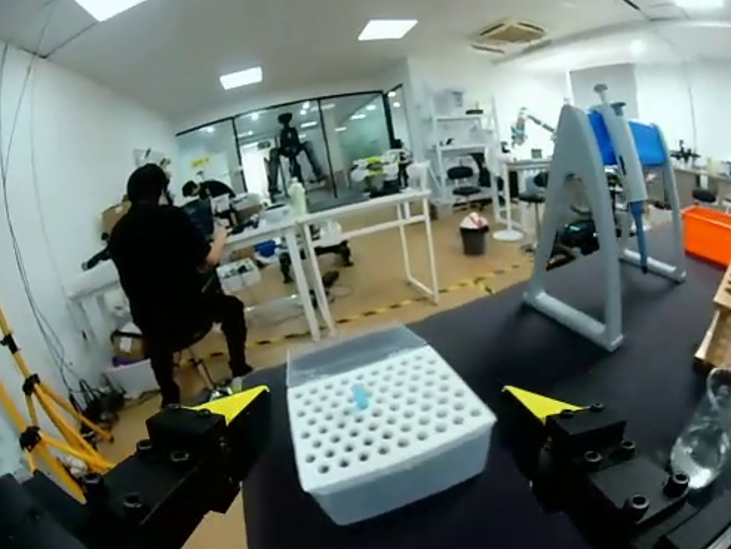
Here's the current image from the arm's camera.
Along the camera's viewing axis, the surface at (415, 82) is 4.2 m out.
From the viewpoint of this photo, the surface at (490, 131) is 4.5 m away.
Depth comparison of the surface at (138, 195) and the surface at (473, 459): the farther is the surface at (138, 195).
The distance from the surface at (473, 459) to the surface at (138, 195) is 1.5 m.
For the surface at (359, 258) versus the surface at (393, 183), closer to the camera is the surface at (393, 183).
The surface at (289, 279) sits 3.0 m from the camera.
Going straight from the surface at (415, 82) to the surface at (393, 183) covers 3.3 m.
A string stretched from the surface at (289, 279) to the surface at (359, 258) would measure 0.7 m.
